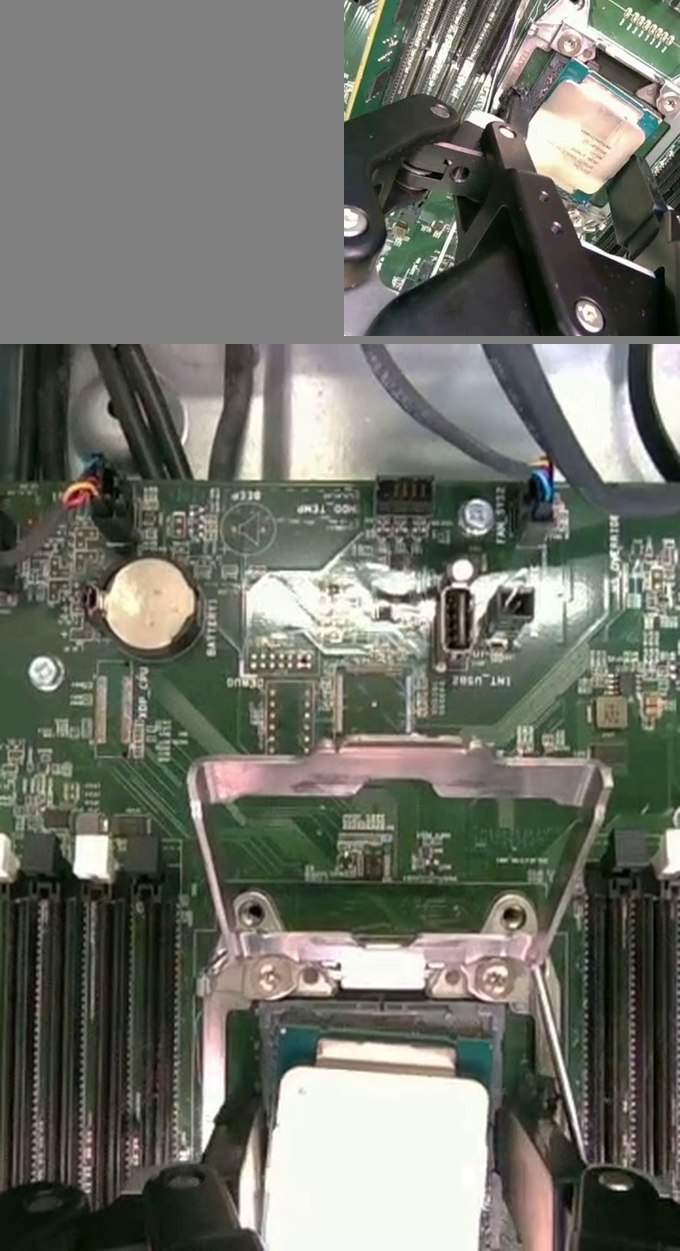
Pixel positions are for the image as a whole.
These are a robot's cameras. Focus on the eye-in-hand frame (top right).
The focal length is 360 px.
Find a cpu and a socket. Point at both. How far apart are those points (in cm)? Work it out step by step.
Cpu: pixel (583, 128), depth ≈ 14.4 cm
Socket: pixel (570, 42), depth ≈ 13.0 cm
Gap across the image ≈ 3.0 cm
Depth gap = 14.4 - 13.0 = 1.4 cm
Distance = √(gap across the image² + depth gap²) = √(3.0² + 1.4²) = 3.3 cm
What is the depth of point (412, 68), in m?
0.138
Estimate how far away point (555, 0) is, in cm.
12.7
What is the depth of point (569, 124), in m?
0.144
